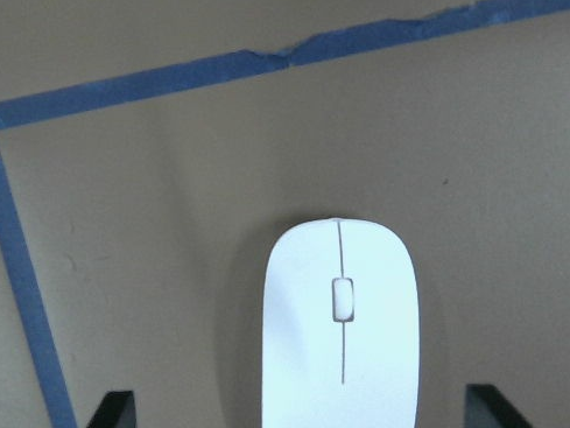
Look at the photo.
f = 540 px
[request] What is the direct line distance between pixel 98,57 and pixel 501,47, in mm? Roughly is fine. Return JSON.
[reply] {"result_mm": 148}
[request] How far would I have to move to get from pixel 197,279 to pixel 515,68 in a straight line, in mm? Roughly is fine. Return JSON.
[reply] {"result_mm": 144}
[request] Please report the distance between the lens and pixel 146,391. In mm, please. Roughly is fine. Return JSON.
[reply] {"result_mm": 217}
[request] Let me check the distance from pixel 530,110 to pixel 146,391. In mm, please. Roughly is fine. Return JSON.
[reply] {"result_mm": 186}
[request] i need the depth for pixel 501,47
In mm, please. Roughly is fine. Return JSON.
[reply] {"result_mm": 203}
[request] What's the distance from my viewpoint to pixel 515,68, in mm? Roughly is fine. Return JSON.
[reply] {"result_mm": 205}
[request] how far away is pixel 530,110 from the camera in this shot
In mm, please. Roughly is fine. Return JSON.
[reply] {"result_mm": 209}
